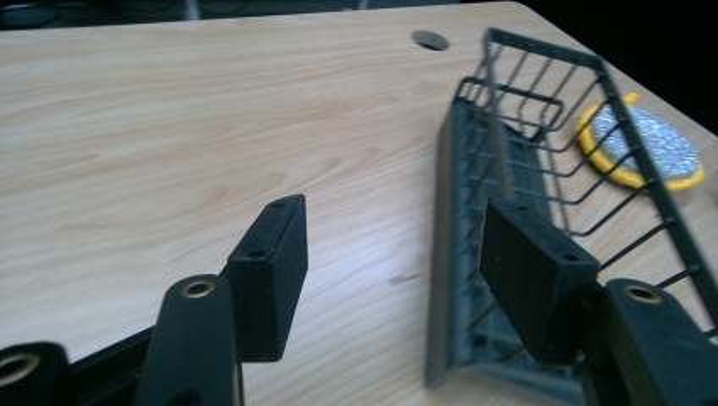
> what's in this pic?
A wrist-camera view of a black gripper over a light wood tabletop, with a dark green wire rack or basket on the right and a round silvery item with a yellow rim behind it.
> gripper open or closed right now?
It's open, with a clear gap between the two fingers.
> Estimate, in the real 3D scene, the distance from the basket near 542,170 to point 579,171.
About 7.5 centimetres apart.
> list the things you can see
Gripper fingers, a wood tabletop with a round hole, a dark green wire rack or basket, and a silvery item with a yellow rim.
